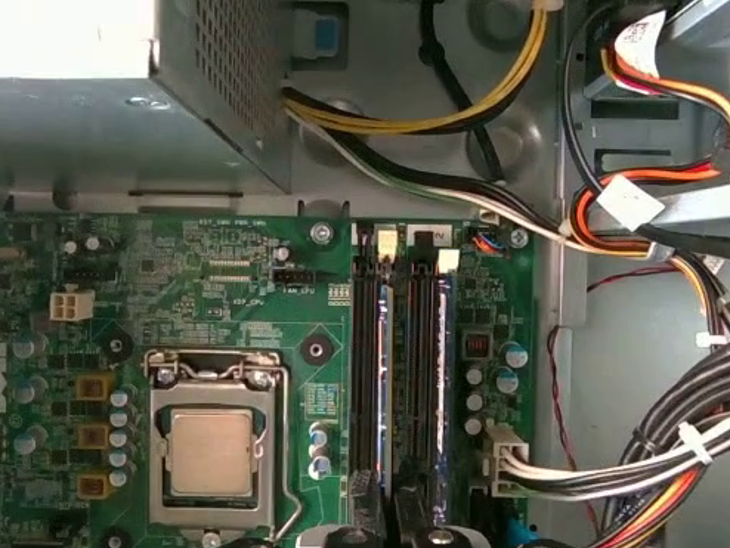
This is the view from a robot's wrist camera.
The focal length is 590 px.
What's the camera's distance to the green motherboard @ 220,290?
0.217 m or so.
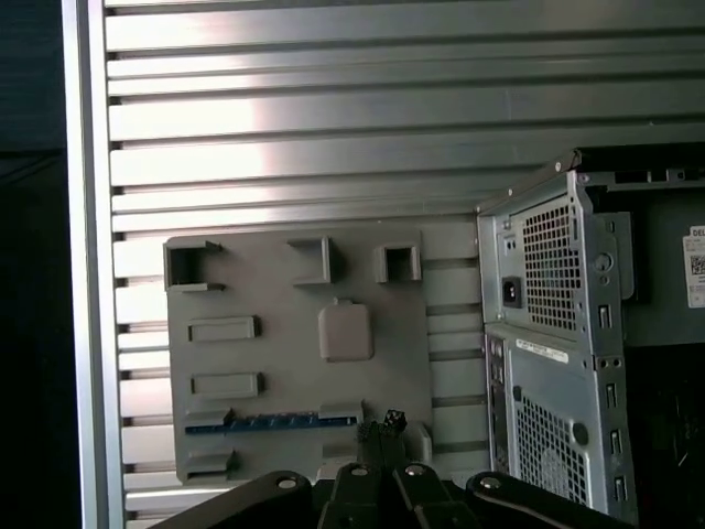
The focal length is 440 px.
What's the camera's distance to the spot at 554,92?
0.386 m or so.
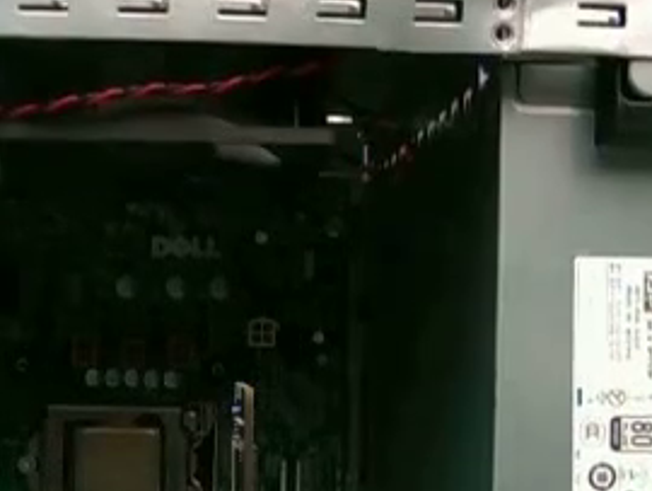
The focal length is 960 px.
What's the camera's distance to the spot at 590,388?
0.238 m or so.
